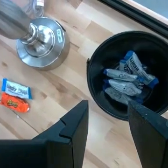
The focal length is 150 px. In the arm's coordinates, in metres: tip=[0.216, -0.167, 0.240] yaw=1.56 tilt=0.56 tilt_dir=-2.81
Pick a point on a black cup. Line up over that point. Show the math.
Black cup: pixel (98, 55)
Going straight down, the gripper lands at: (124, 108)
Offset right in the picture ≈ -0.038 m
Offset up in the picture ≈ 0.091 m
Picture right, in the arm's axes = (cos(yaw), sin(yaw)) = (cos(1.56), sin(1.56)) = (0.011, 1.000)
Picture up, in the arm's axes = (-sin(yaw), cos(yaw)) = (-1.000, 0.011)
Move = offset right × picture right + offset up × picture up = -0.038 × (0.011, 1.000) + 0.091 × (-1.000, 0.011) = (-0.091, -0.037) m
Target = tip + move = (0.216, -0.167) + (-0.091, -0.037) = (0.125, -0.204) m
Distance to move = √((-0.091)² + (-0.037)²) = 0.098 m
Lined up before the move (within 0.02 m)? 0.098 ≥ 0.02, so no
